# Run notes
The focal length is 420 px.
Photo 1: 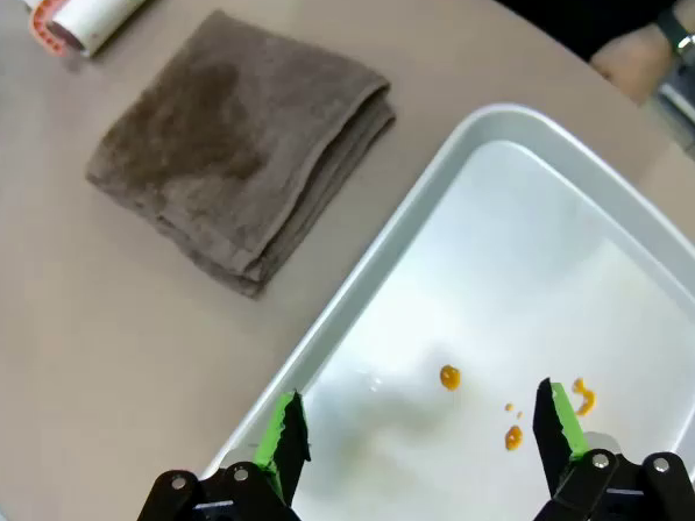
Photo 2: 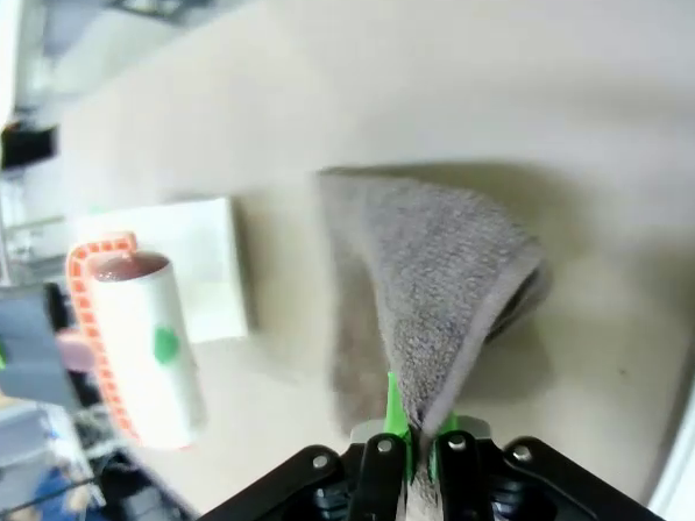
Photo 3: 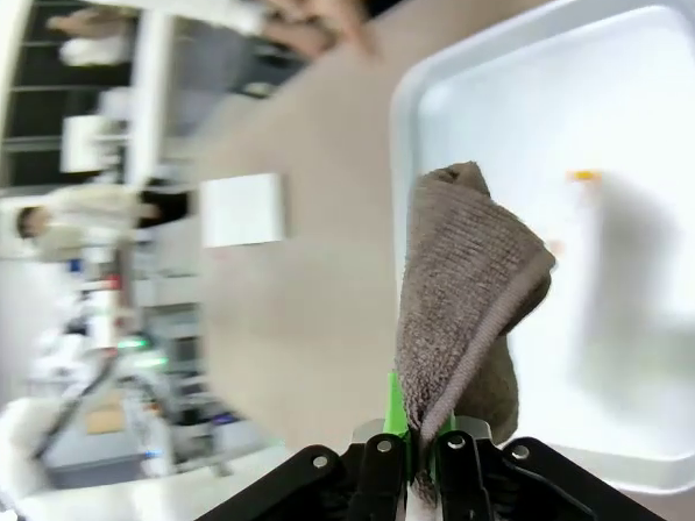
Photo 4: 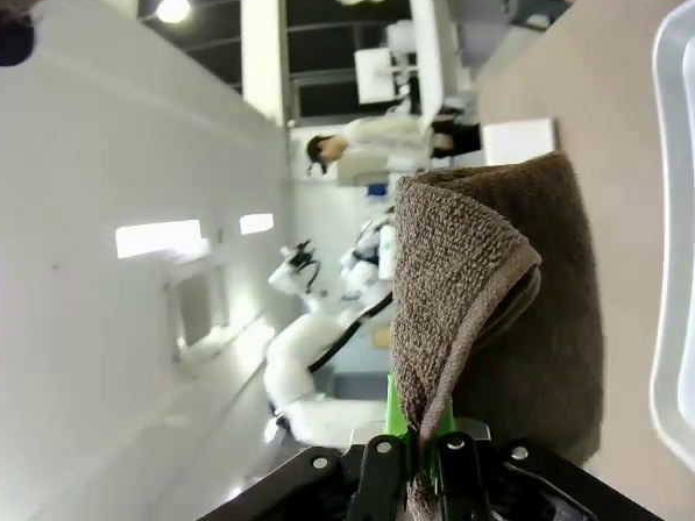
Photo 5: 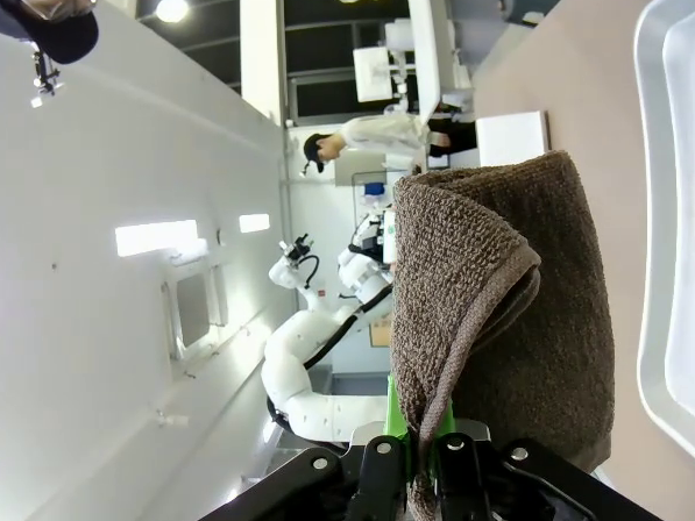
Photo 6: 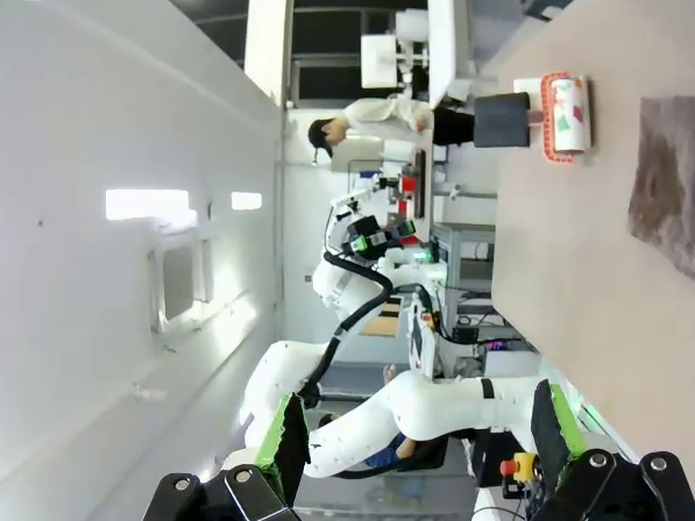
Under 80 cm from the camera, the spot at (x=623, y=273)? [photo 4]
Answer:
yes
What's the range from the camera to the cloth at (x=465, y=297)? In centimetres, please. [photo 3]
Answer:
11.6 cm
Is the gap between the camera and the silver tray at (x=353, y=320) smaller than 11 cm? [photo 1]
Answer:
no
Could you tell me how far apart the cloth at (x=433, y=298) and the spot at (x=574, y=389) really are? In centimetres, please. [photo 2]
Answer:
10.5 cm
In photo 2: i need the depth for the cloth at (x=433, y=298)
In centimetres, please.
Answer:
12.7 cm
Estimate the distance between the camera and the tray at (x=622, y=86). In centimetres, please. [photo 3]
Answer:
23.7 cm
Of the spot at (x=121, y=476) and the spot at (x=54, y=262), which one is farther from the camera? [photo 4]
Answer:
the spot at (x=121, y=476)
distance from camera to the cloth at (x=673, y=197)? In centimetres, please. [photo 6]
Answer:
32.0 cm
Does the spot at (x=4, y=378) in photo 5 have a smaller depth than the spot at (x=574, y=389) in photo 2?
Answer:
no
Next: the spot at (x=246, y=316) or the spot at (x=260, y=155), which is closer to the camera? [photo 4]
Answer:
the spot at (x=246, y=316)
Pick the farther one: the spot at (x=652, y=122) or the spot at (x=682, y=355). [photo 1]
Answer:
the spot at (x=652, y=122)
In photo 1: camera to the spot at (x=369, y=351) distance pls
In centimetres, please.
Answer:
24.0 cm
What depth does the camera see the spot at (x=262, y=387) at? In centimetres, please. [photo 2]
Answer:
32.7 cm
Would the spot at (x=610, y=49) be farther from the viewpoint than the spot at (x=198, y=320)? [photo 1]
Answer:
yes
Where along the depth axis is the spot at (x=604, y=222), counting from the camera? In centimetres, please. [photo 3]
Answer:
26.0 cm
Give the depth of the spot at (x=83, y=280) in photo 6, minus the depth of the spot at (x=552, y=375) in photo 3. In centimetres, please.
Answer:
160.8 cm
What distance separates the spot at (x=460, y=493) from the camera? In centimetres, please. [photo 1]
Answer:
22.3 cm
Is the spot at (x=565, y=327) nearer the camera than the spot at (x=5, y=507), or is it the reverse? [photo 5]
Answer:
the spot at (x=565, y=327)
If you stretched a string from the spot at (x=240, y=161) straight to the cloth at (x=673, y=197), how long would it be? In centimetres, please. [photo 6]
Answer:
443.1 cm
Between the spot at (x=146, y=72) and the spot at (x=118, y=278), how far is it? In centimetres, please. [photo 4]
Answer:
142.8 cm
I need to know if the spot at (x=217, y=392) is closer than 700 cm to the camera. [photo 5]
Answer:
yes
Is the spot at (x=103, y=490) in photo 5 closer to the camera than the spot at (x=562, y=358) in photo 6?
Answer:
no
